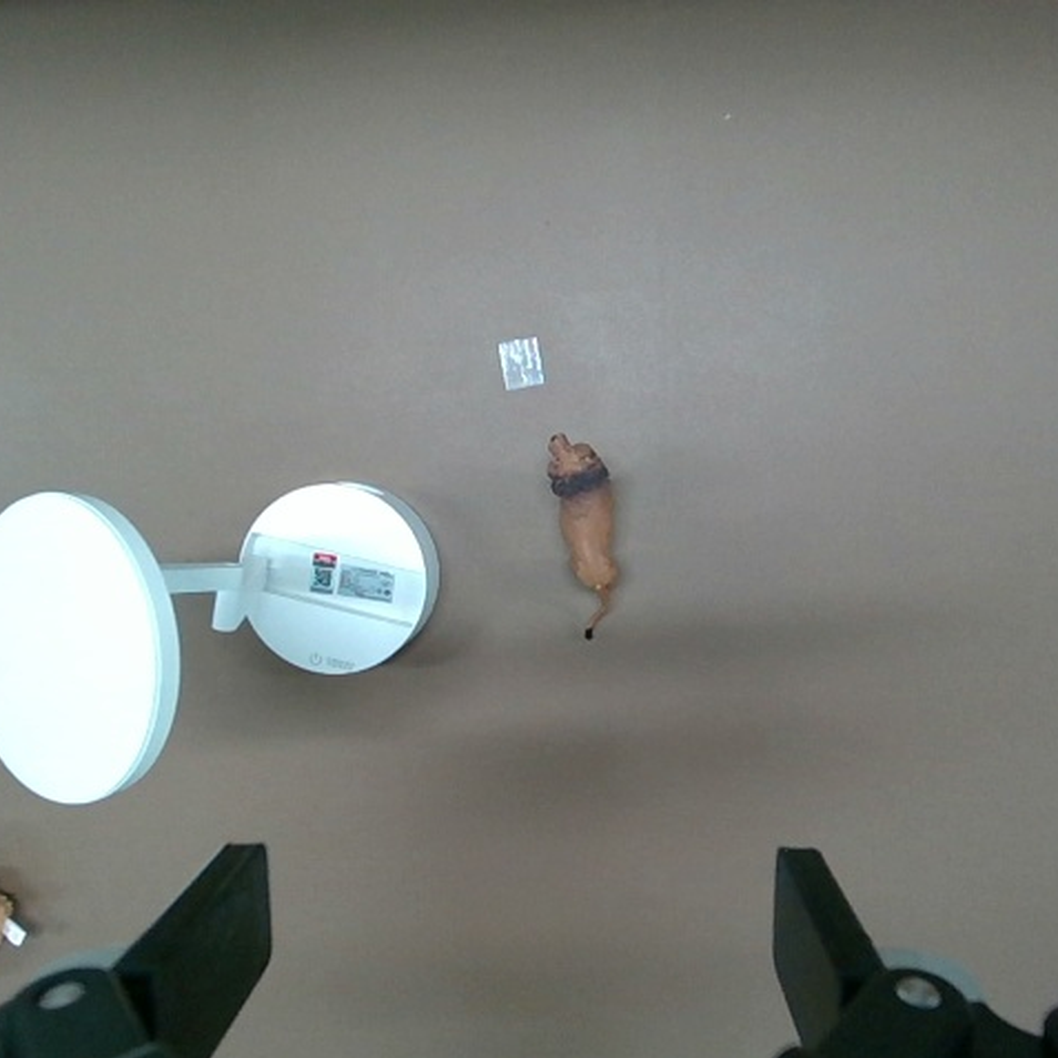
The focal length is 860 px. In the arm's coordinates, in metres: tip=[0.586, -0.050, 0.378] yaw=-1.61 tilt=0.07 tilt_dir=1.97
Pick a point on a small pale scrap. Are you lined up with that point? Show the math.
Small pale scrap: at (522, 364)
Going straight down, the gripper lands at: (598, 573)
Error right in the picture ≈ -0.047 m
Error up in the picture ≈ 0.130 m
Picture right, in the arm's axes = (cos(yaw), sin(yaw)) = (cos(-1.61), sin(-1.61)) = (-0.039, -0.999)
Picture up, in the arm's axes = (-sin(yaw), cos(yaw)) = (0.999, -0.039)
Move = error right * picture right + error up * picture up = -0.047 * (-0.039, -0.999) + 0.130 * (0.999, -0.039) = (0.132, 0.042) m
New position = tip + move = (0.586, -0.050) + (0.132, 0.042) = (0.718, -0.008) m
Length of the move = sqrt(0.132^2 + 0.042^2) = 0.139 m
Lined up (within 0.02 m)? 0.139 >= 0.02, so no
